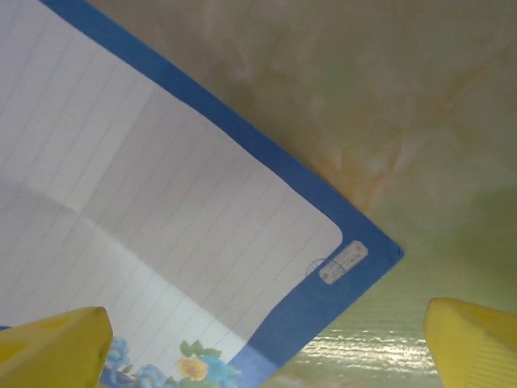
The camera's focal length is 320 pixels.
Project the fingertip-to-paper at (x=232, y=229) vector onto the approach axis: how long is it (cm)?
6.6
Please say whether the paper lies to the right of the robot's hand. (yes/no)
No.
